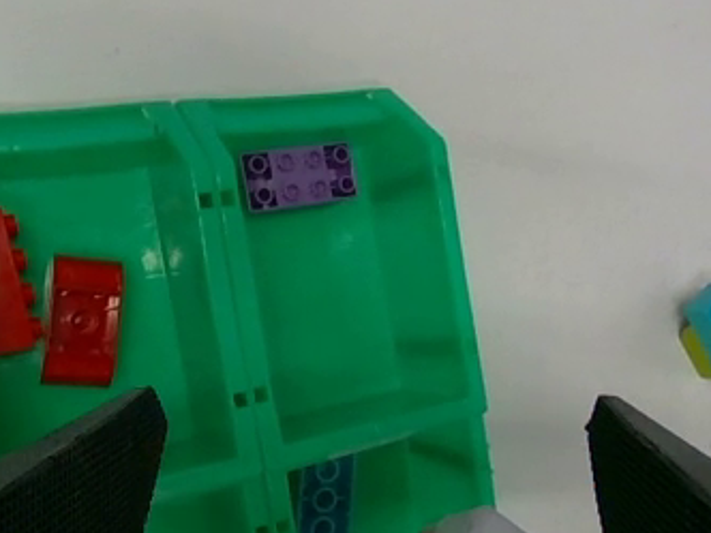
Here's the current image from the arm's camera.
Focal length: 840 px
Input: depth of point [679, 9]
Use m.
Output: The camera is 0.596 m from point [679, 9].
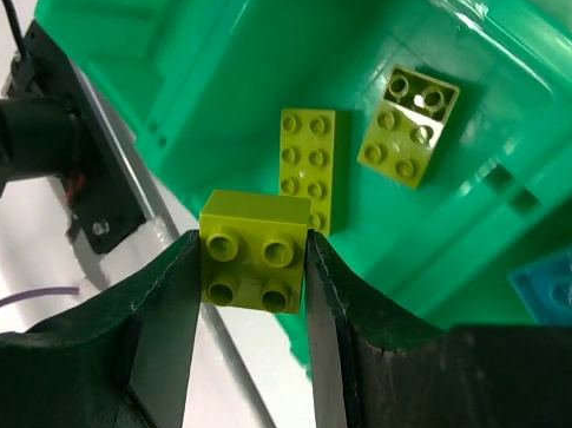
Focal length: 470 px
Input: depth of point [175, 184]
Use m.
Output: The camera is 0.239 m from point [175, 184].
